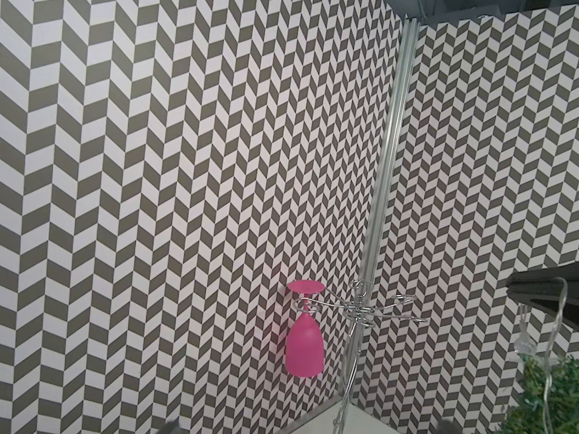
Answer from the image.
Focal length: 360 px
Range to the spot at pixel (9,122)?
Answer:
35.1 cm
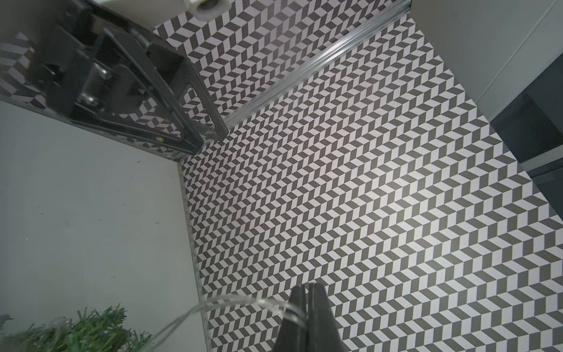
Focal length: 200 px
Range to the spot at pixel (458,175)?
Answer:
46.4 cm
